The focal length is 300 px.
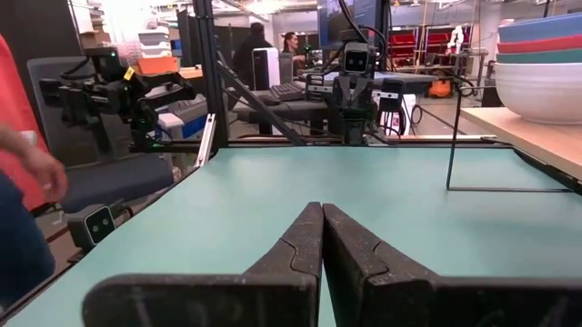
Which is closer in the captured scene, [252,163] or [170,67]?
[252,163]

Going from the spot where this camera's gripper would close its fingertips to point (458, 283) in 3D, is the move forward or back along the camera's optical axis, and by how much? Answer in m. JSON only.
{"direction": "back", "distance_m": 0.075}

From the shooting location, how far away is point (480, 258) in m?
0.368

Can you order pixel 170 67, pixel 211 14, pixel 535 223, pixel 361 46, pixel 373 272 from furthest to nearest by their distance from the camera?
pixel 170 67
pixel 211 14
pixel 361 46
pixel 535 223
pixel 373 272

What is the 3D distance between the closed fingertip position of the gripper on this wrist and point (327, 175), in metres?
0.532

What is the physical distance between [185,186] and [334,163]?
0.338 m

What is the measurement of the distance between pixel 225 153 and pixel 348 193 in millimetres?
404

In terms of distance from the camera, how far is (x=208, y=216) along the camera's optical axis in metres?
0.494

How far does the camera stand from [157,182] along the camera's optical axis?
65.82 inches

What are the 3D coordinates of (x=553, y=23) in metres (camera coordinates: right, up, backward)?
(0.280, 0.154, -0.316)

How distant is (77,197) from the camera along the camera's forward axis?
1455 millimetres

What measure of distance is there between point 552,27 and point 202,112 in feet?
10.170

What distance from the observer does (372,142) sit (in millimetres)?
827

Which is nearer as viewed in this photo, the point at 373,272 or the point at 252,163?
the point at 373,272

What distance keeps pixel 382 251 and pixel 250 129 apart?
93.6cm

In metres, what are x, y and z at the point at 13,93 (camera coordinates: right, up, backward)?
(-1.806, 0.465, -1.876)

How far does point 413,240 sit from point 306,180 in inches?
10.27

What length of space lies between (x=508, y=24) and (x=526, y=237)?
0.284 meters

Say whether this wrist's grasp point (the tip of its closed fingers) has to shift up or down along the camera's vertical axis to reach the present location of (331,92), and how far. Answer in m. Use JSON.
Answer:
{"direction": "up", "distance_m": 0.164}

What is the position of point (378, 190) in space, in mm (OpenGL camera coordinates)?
(160, -47, -560)

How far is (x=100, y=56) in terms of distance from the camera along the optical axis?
28.06 inches

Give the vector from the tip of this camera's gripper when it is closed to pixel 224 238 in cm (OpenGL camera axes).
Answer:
(-11.4, -8.9, -32.3)

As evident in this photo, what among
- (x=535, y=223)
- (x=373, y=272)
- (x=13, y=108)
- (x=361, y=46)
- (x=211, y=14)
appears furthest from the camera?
(x=13, y=108)

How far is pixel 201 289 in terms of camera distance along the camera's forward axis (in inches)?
1.37

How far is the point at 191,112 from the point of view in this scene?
9.574 feet

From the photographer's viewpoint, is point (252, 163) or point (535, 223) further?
point (252, 163)

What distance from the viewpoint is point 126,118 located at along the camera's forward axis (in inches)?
33.06
